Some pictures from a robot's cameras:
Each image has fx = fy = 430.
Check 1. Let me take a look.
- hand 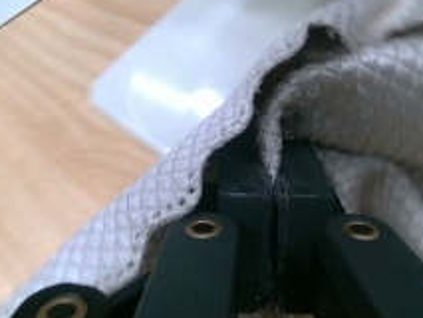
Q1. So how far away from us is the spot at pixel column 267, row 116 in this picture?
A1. ~4 inches

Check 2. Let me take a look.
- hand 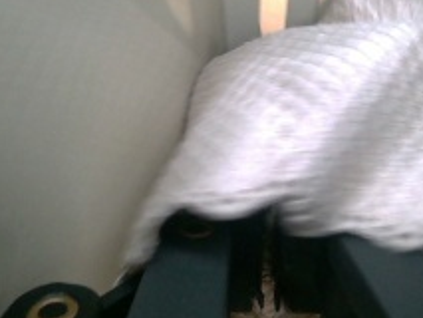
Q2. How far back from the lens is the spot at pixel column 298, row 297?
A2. ~3 inches

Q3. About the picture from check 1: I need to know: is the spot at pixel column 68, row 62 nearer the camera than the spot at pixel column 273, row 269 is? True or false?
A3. false

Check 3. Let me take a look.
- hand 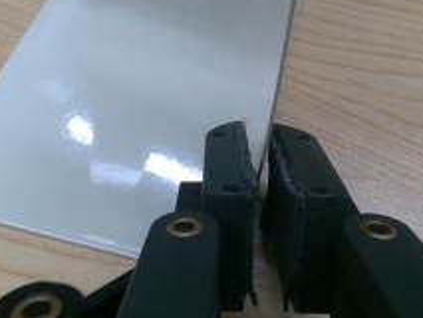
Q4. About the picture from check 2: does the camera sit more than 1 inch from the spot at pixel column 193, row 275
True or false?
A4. true

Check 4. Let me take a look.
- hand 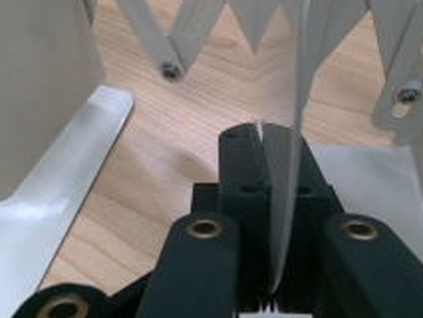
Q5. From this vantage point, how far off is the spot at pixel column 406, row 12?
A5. ~4 inches

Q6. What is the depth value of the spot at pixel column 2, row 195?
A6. ~8 inches

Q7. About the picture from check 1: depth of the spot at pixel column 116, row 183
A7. ~6 inches

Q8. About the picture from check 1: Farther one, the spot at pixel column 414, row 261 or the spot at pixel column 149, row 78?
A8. the spot at pixel column 149, row 78

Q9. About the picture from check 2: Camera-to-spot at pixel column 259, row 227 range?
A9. ~3 inches

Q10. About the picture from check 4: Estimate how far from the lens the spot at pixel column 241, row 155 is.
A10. ~4 inches

